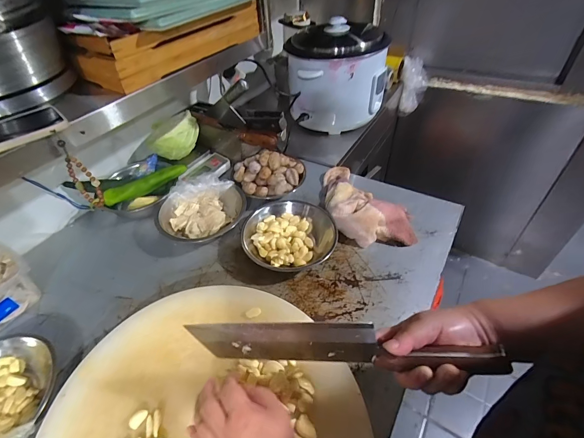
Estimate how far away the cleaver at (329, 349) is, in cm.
33.9
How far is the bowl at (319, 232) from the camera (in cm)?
64.8
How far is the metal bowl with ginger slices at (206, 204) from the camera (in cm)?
72.3
